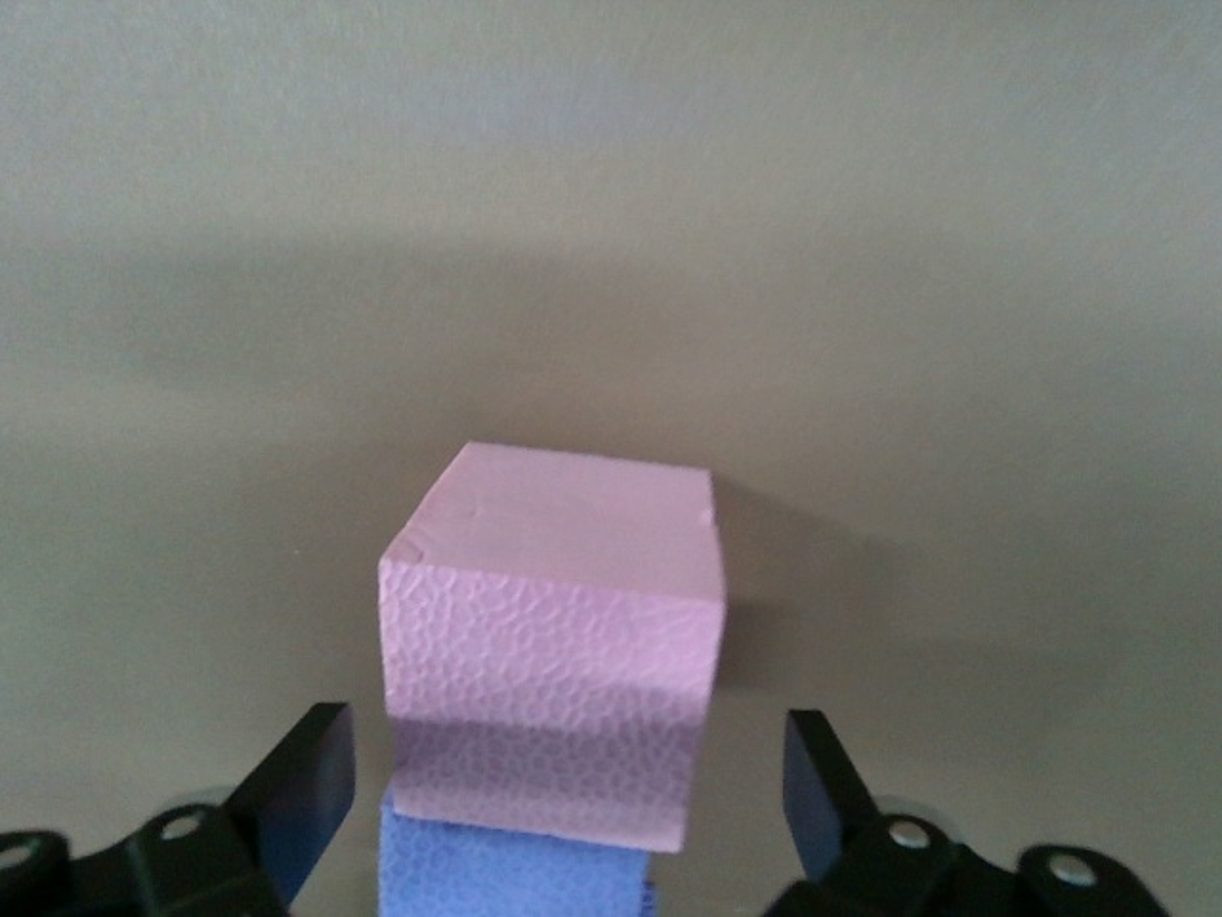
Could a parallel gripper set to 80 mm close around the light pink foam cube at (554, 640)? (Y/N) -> Y
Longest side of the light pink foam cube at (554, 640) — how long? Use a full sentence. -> The estimate for the length of the light pink foam cube at (554, 640) is 79 mm.
